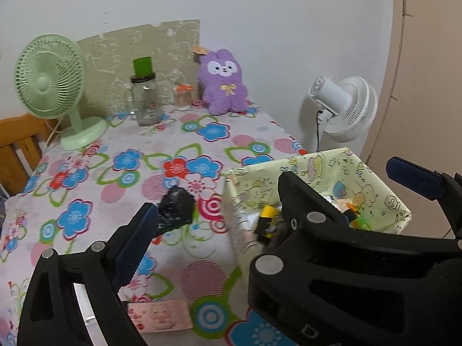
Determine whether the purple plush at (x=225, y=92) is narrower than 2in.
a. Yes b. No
b
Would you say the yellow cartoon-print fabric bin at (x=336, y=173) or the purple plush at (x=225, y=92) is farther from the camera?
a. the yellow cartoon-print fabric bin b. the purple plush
b
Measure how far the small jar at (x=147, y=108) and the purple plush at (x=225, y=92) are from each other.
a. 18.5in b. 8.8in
b
